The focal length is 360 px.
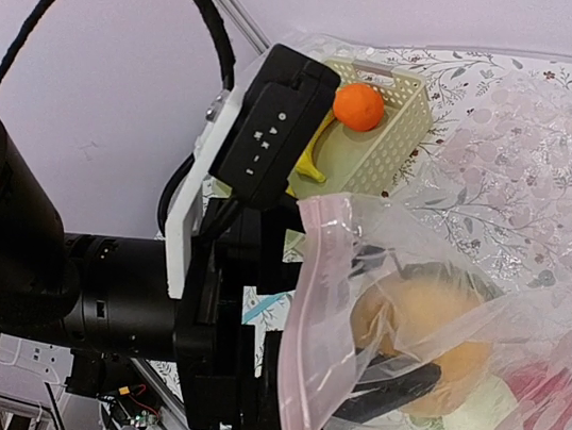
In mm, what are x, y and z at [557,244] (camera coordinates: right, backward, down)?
(297, -318, 31)

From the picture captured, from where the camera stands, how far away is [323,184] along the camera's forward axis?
1.762 ft

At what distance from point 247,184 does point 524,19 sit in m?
0.56

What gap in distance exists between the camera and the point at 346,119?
0.52m

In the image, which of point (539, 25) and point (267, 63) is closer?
point (267, 63)

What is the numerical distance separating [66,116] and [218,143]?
63.1 cm

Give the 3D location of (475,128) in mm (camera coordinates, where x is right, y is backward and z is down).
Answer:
(260, -441, -119)

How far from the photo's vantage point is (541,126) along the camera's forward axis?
1.269 feet

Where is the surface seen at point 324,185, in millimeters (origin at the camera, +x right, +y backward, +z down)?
(58, -536, -43)

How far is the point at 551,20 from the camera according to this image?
0.38 meters

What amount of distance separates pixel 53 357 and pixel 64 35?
0.55 metres

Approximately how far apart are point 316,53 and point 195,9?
0.960 ft

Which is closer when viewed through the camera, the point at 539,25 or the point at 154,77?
the point at 539,25

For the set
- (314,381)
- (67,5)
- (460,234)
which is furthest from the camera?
(67,5)

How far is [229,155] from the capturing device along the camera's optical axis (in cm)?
10.9

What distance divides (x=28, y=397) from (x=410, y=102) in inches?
36.65

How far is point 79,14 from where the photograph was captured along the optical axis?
1.743ft

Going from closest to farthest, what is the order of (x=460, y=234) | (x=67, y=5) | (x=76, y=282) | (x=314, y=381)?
(x=314, y=381) < (x=76, y=282) < (x=460, y=234) < (x=67, y=5)

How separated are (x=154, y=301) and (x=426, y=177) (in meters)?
0.41

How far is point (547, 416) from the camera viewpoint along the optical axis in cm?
24.8

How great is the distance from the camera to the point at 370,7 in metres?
0.58

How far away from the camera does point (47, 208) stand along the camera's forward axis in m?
0.11
